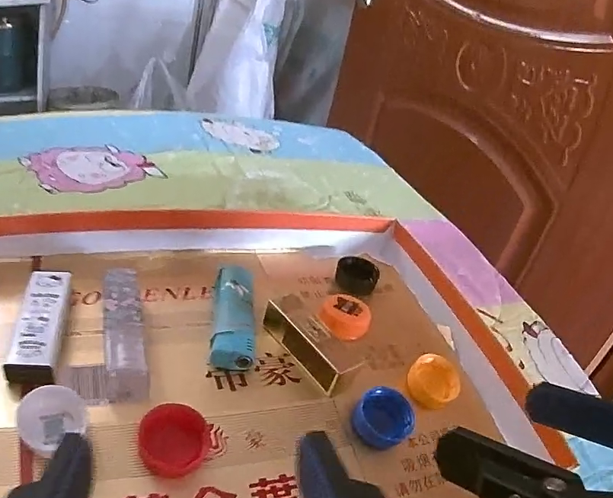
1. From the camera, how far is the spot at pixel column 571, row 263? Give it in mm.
About 596 mm.
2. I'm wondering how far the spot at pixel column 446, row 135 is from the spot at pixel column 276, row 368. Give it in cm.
It comes to 69.6 cm.
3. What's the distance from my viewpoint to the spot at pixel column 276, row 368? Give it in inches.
Approximately 9.2 in.
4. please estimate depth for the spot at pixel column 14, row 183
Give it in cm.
Looks like 33.3 cm.
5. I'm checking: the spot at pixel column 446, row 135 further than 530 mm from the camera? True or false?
true
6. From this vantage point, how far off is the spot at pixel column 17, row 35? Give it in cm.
Its depth is about 125.8 cm.
